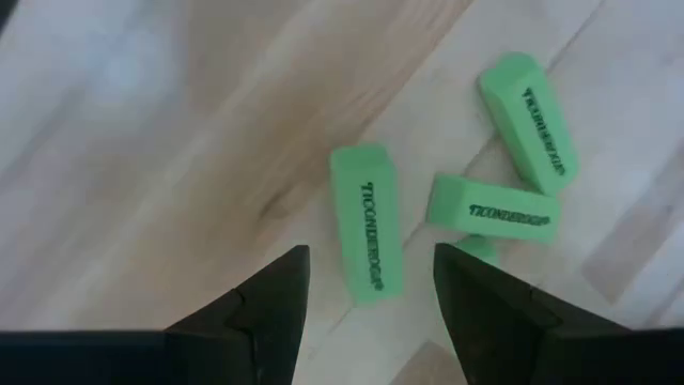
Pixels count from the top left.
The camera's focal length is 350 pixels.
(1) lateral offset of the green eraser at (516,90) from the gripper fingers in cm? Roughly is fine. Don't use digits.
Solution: right: six centimetres
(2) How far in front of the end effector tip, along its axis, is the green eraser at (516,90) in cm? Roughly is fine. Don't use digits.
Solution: four centimetres
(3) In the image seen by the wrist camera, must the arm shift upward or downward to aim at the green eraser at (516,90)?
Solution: up
